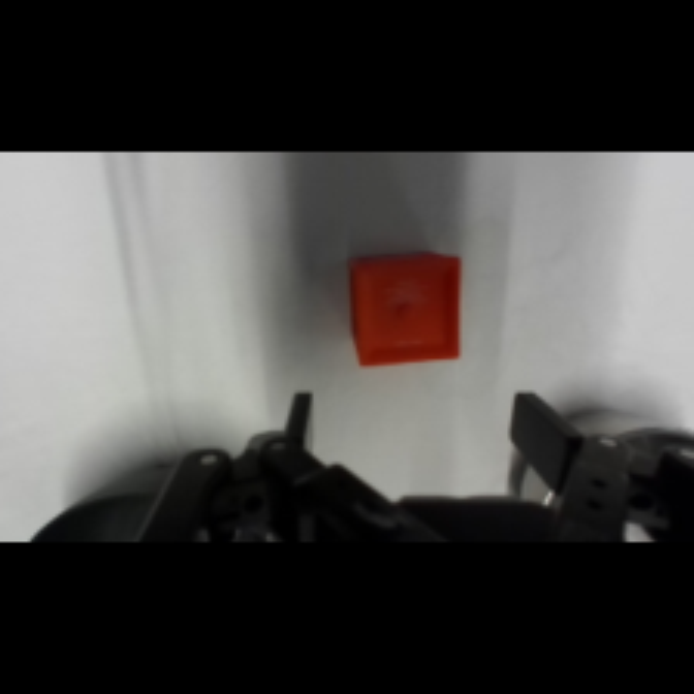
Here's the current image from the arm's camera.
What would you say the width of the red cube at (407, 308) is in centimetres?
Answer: 5.6
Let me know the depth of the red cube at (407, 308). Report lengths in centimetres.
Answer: 19.9
